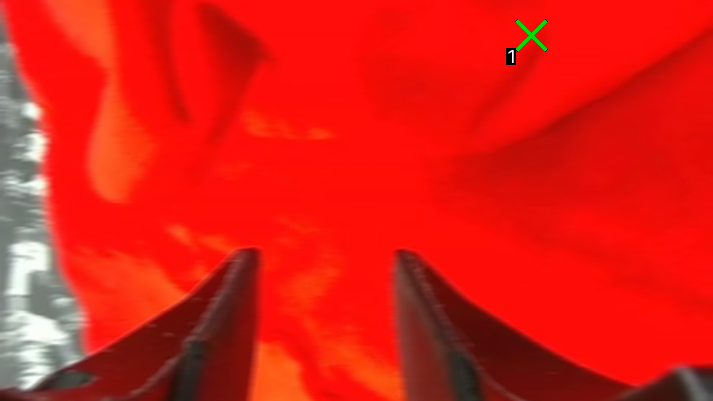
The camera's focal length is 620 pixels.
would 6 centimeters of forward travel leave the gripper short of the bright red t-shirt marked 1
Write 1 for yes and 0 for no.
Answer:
0
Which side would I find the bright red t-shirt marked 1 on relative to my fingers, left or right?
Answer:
Right, as far as I can tell.
